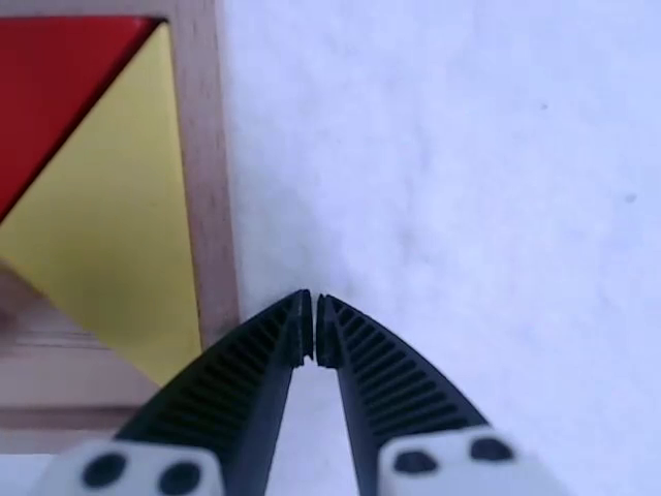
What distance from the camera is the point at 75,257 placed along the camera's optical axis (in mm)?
108

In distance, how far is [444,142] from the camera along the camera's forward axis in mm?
107

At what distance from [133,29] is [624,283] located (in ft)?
0.416

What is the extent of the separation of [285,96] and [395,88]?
2.4cm

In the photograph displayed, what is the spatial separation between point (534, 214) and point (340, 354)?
2.26 inches

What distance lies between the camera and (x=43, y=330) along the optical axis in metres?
0.124

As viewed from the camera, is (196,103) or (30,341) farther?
(30,341)

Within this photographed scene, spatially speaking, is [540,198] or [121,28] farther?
[540,198]

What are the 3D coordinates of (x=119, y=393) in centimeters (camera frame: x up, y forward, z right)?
(-4.0, 13.0, -6.2)

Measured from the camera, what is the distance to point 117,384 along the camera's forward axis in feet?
0.425

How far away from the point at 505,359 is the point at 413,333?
27 millimetres

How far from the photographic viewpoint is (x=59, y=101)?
95 mm

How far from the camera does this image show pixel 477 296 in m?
0.121

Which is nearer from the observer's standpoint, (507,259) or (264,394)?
(264,394)

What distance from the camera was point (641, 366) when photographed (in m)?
0.128

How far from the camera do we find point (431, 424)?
8.1 cm

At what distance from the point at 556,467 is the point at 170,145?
5.50 inches

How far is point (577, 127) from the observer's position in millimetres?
105

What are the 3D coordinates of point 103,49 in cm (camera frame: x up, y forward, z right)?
(3.9, 9.2, -4.7)

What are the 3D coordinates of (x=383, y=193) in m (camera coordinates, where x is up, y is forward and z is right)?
(0.013, 0.111, 0.010)

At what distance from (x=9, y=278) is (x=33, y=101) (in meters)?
0.050
